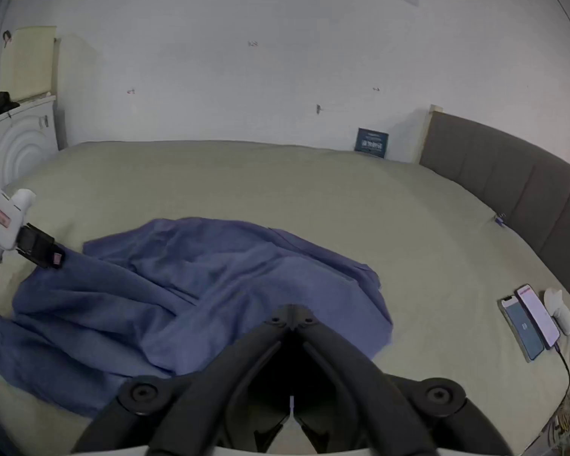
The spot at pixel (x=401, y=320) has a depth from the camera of 23.2 cm.
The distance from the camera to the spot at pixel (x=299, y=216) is 40.5 cm.
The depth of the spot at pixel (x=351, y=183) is 58.4 cm.
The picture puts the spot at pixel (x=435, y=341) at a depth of 20.1 cm.
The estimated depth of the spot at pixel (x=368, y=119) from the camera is 92.0 cm.
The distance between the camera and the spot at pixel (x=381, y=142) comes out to 98.4 cm.
